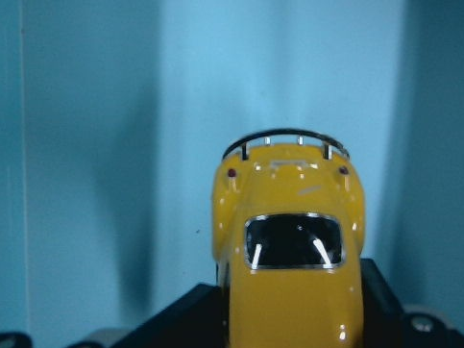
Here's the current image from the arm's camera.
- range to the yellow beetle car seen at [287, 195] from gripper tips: 4.5 centimeters
